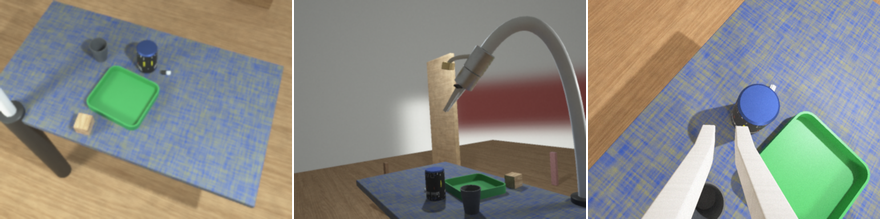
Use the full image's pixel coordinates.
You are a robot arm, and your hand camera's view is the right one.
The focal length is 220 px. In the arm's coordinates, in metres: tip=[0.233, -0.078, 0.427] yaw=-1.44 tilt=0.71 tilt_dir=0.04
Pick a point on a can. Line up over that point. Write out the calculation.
Can: pixel (755, 107)
Spot straight below the gripper: (711, 158)
Gap right in the image ≈ 0.066 m
Gap up in the image ≈ 0.080 m
Image right, in the arm's axes = (cos(yaw), sin(yaw)) = (cos(-1.44), sin(-1.44)) = (0.130, -0.991)
Image up, in the arm's axes = (-sin(yaw), cos(yaw)) = (0.991, 0.130)
Move = gap right * image right + gap up * image up = 0.066 * (0.130, -0.991) + 0.080 * (0.991, 0.130) = (0.088, -0.055) m
Target = tip + move = (0.233, -0.078) + (0.088, -0.055) = (0.321, -0.133) m
Length of the move = sqrt(0.088^2 + (-0.055)^2) = 0.104 m
Lined up before the move (within 0.02 m)? 0.104 >= 0.02, so no
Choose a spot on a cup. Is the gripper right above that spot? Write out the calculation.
Cup: pixel (709, 202)
Spot straight below the gripper: (711, 158)
Gap right in the image ≈ 0.001 m
Gap up in the image ≈ -0.082 m
Image right, in the arm's axes = (cos(yaw), sin(yaw)) = (cos(-1.44), sin(-1.44)) = (0.130, -0.991)
Image up, in the arm's axes = (-sin(yaw), cos(yaw)) = (0.991, 0.130)
Move = gap right * image right + gap up * image up = 0.001 * (0.130, -0.991) + (-0.082) * (0.991, 0.130) = (-0.081, -0.012) m
Target = tip + move = (0.233, -0.078) + (-0.081, -0.012) = (0.152, -0.090) m
Length of the move = sqrt((-0.081)^2 + (-0.012)^2) = 0.082 m
Lined up (within 0.02 m)? 0.082 >= 0.02, so no
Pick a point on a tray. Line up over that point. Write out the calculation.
Tray: pixel (814, 168)
Spot straight below the gripper: (711, 158)
Gap right in the image ≈ 0.216 m
Gap up in the image ≈ -0.013 m
Image right, in the arm's axes = (cos(yaw), sin(yaw)) = (cos(-1.44), sin(-1.44)) = (0.130, -0.991)
Image up, in the arm's axes = (-sin(yaw), cos(yaw)) = (0.991, 0.130)
Move = gap right * image right + gap up * image up = 0.216 * (0.130, -0.991) + (-0.013) * (0.991, 0.130) = (0.015, -0.216) m
Target = tip + move = (0.233, -0.078) + (0.015, -0.216) = (0.248, -0.294) m
Length of the move = sqrt(0.015^2 + (-0.216)^2) = 0.217 m
Lined up before the move (within 0.02 m)? 0.217 >= 0.02, so no
